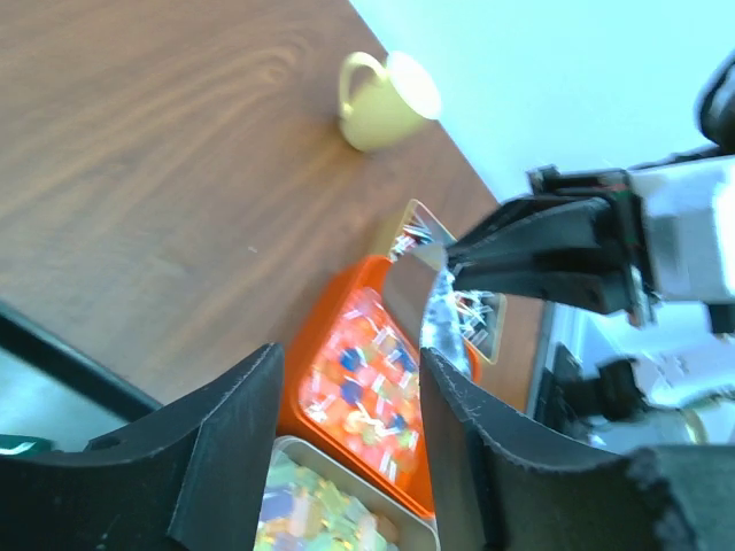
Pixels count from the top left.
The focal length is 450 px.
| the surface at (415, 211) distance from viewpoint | 542 mm |
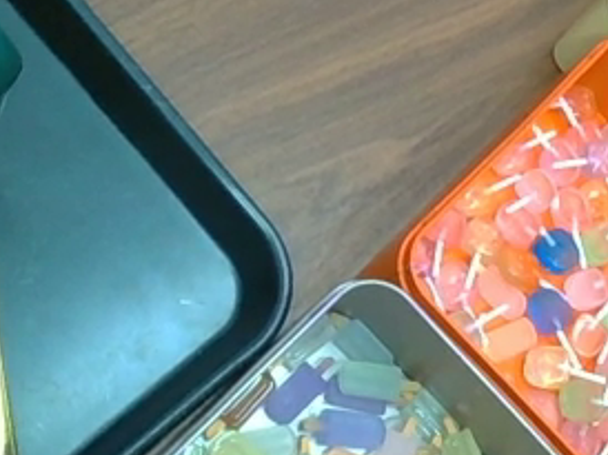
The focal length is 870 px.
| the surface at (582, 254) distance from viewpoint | 417 mm |
